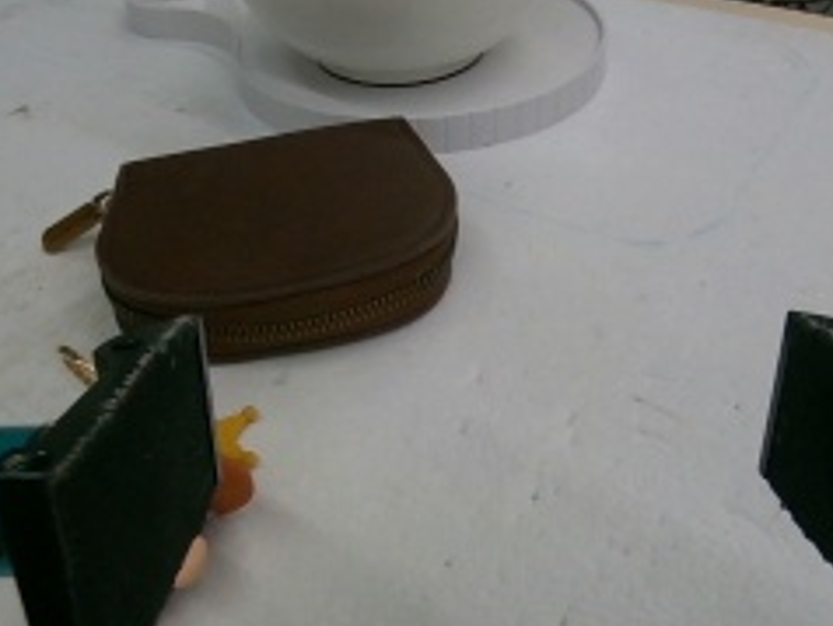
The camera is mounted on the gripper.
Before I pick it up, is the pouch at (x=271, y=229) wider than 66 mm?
Yes.
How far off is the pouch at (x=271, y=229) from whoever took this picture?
It's 21.7 cm away.
